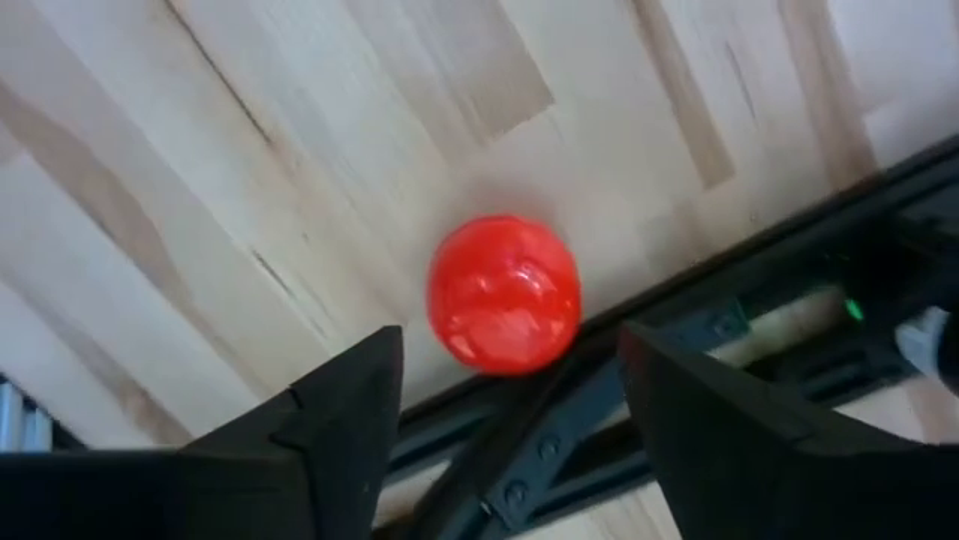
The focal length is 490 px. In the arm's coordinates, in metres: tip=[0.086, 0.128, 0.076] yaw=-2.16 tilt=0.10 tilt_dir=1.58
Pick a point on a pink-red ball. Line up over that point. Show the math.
Pink-red ball: pixel (505, 294)
Where the gripper would land: (524, 273)
Offset right in the image ≈ -0.006 m
Offset up in the image ≈ -0.006 m
Image right, in the arm's axes = (cos(yaw), sin(yaw)) = (cos(-2.16), sin(-2.16)) = (-0.556, -0.831)
Image up, in the arm's axes = (-sin(yaw), cos(yaw)) = (0.831, -0.556)
Move = offset right · image right + offset up · image up = -0.006 · (-0.556, -0.831) + (-0.006) · (0.831, -0.556) = (-0.002, 0.008) m
New position = tip + move = (0.086, 0.128) + (-0.002, 0.008) = (0.084, 0.136) m
Length of the move = √((-0.002)² + 0.008²) = 0.008 m
Lined up already (within 0.02 m)? 0.008 < 0.02, so yes
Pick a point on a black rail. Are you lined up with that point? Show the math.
Black rail: pixel (722, 282)
Where the gripper would land: (524, 273)
Offset right in the image ≈ 0.068 m
Offset up in the image ≈ -0.011 m
Image right, in the arm's axes = (cos(yaw), sin(yaw)) = (cos(-2.16), sin(-2.16)) = (-0.556, -0.831)
Image up, in the arm's axes = (-sin(yaw), cos(yaw)) = (0.831, -0.556)
Move = offset right · image right + offset up · image up = 0.068 · (-0.556, -0.831) + (-0.011) · (0.831, -0.556) = (-0.047, -0.050) m
New position = tip + move = (0.086, 0.128) + (-0.047, -0.050) = (0.039, 0.078) m
Length of the move = √((-0.047)² + (-0.050)²) = 0.069 m
Lined up (within 0.02 m)? 0.069 ≥ 0.02, so no
